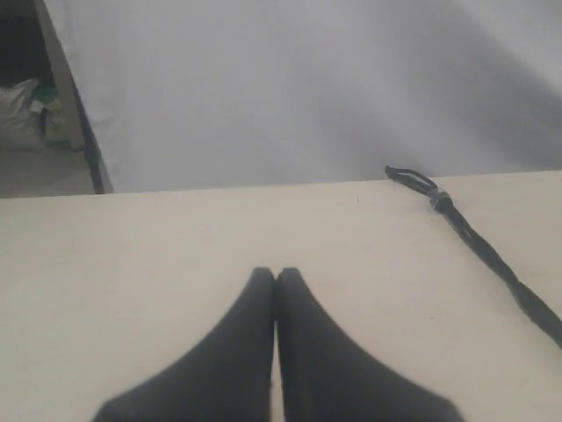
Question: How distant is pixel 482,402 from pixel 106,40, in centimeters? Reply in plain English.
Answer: 71.9 cm or so.

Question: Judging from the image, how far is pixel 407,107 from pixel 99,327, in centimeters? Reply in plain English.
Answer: My estimate is 57.7 cm.

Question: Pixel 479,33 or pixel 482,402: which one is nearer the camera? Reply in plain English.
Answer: pixel 482,402

